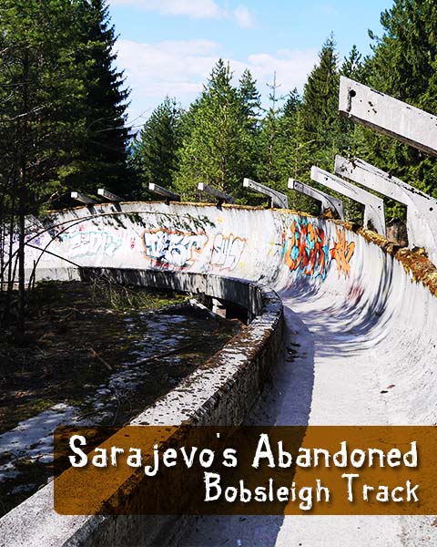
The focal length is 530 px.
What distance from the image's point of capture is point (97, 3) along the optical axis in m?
38.3

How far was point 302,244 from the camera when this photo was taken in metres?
14.5

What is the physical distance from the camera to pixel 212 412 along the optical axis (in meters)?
3.46

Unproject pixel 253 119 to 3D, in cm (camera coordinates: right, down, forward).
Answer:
(356, -1558, 5425)

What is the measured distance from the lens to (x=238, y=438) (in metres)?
4.06

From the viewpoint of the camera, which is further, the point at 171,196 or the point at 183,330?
the point at 171,196

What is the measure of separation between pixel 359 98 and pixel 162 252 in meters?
16.6

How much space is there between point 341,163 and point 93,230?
57.6ft

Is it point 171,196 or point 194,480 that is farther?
point 171,196

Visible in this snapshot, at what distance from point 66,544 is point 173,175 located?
5233cm

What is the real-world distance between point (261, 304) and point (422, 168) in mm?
19222

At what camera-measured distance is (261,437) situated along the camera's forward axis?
4.24 metres

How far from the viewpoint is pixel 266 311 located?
24.4 feet

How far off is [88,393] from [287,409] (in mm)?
4257

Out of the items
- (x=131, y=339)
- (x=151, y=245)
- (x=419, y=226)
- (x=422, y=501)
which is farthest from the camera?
(x=151, y=245)

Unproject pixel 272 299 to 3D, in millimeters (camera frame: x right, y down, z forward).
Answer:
(904, 433, 8914)

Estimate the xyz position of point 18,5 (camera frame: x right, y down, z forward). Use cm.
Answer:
(-461, -618, 1232)

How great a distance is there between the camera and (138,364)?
9.69 m

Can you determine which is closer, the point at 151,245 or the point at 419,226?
the point at 419,226

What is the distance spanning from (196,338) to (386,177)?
5.55 metres

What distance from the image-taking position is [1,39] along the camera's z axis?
1045 cm

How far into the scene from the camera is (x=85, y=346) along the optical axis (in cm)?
1115

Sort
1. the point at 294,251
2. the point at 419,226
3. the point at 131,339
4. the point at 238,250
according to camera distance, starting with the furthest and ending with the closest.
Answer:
the point at 238,250
the point at 294,251
the point at 131,339
the point at 419,226
